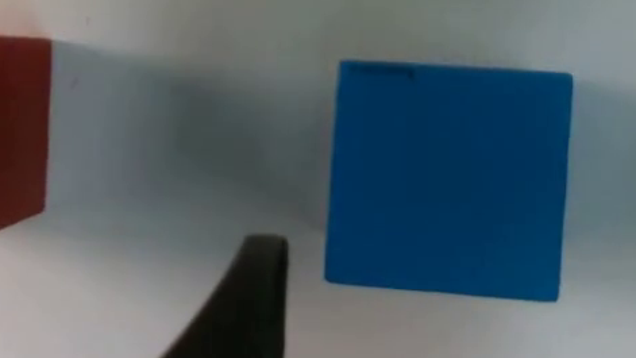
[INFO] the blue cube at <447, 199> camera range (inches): 6.9
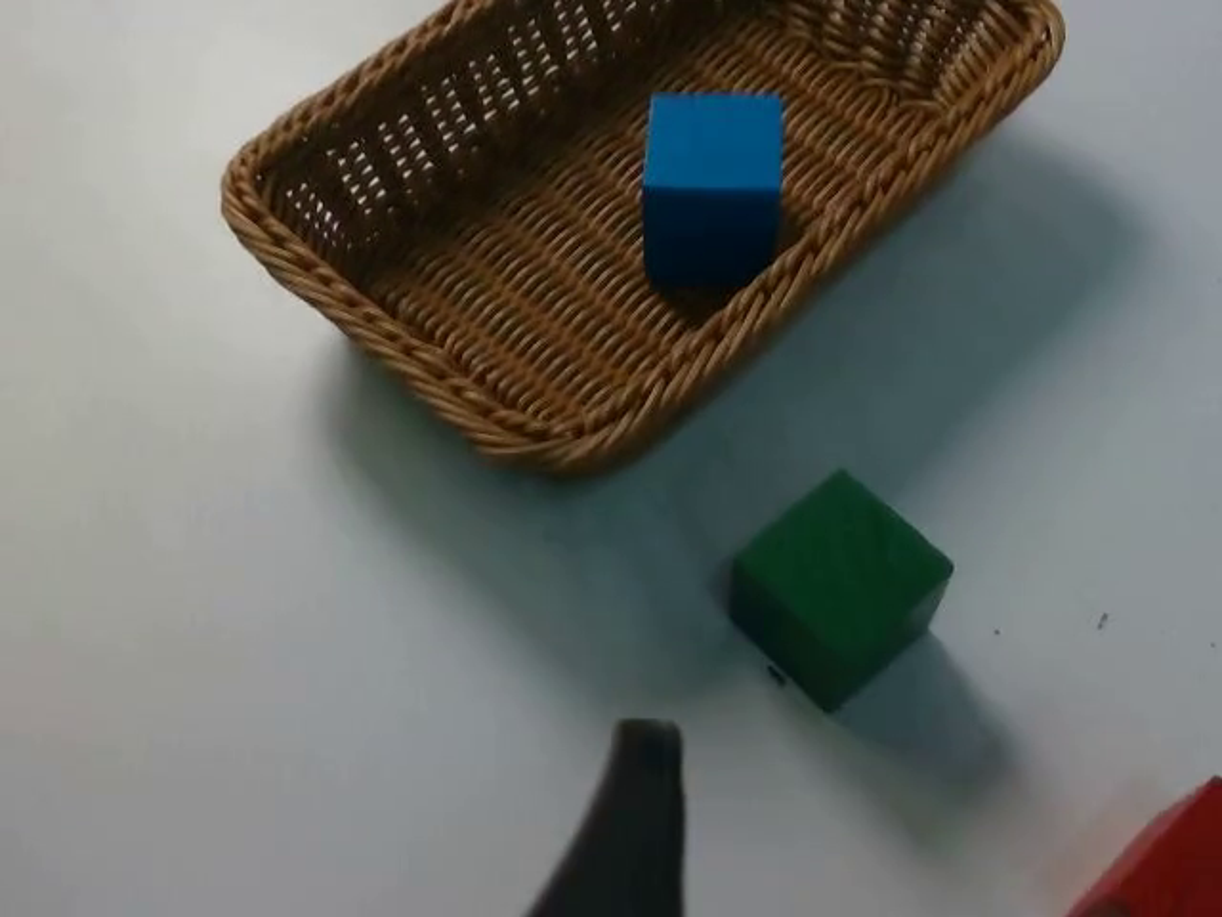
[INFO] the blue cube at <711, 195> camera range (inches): 16.6
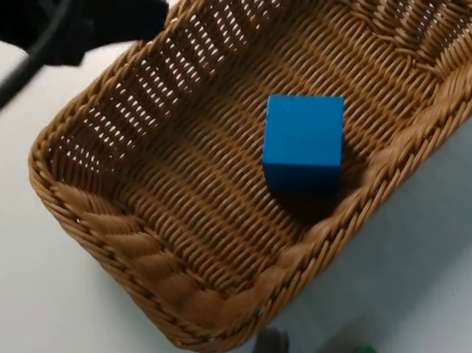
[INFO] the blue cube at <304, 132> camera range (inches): 13.3
